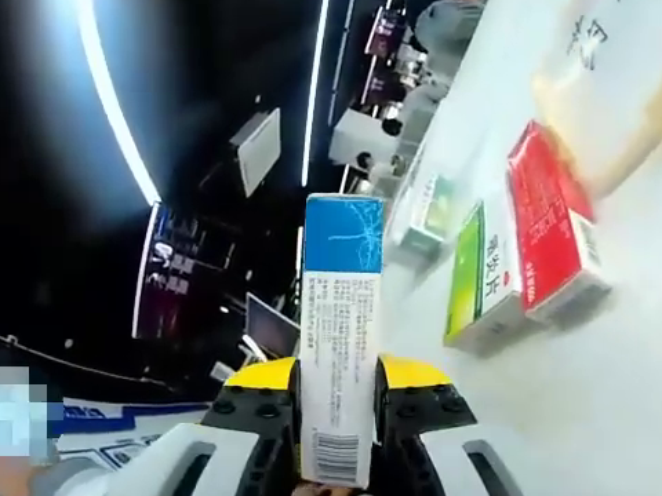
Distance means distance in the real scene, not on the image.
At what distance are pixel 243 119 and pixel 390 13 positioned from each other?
2435 millimetres

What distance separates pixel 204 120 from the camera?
259.9 centimetres

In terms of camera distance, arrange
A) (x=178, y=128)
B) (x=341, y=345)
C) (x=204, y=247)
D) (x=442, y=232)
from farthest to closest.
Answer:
(x=178, y=128) → (x=204, y=247) → (x=442, y=232) → (x=341, y=345)

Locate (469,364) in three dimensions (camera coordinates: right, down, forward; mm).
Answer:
(102, 88, 188)

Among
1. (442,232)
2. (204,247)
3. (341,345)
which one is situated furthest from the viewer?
(204,247)

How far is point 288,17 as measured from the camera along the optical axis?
9.030 feet

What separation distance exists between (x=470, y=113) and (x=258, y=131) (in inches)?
122.88

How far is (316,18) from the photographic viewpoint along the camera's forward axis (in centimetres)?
315.2

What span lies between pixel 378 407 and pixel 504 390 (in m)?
0.096

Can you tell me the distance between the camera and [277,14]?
2579 mm

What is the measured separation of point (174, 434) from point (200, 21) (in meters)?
2.950

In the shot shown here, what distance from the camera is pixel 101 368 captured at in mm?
2090

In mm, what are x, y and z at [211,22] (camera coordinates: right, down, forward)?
(-1132, -2074, 1947)

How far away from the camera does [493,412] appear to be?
13.2 centimetres

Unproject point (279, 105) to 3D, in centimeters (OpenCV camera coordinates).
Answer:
(-70.4, -191.2, 355.5)

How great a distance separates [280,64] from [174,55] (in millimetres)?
1644

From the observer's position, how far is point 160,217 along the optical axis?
875mm

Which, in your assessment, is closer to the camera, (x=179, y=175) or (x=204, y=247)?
(x=204, y=247)

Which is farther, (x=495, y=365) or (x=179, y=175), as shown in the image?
(x=179, y=175)

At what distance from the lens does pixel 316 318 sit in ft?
0.343

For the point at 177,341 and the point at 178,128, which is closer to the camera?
the point at 177,341

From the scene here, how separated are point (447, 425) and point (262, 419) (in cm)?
4.9

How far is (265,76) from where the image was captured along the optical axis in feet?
9.997
